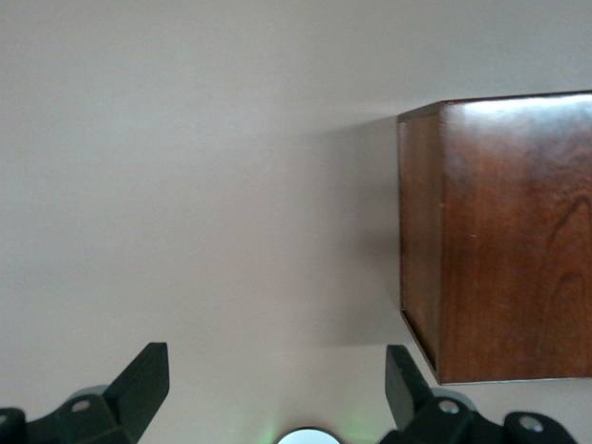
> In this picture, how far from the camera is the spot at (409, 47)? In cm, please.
57.7 centimetres
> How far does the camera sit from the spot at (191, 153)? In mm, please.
626 millimetres
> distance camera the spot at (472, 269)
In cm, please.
42.8 centimetres
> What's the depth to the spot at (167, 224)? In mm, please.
652 millimetres
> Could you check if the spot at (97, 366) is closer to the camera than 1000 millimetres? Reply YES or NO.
YES
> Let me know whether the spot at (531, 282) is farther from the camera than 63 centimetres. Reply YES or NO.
NO
